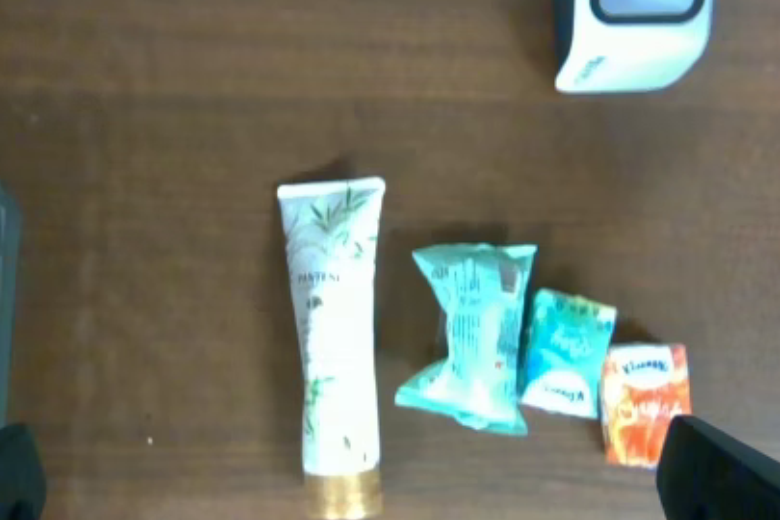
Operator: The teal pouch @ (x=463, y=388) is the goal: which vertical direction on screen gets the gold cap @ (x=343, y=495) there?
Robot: Up
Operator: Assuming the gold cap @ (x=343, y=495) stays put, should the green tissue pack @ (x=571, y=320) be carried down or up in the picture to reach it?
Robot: Down
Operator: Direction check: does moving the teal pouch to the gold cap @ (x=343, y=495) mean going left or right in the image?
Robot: Left
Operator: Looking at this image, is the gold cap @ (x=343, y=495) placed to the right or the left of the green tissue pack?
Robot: Left
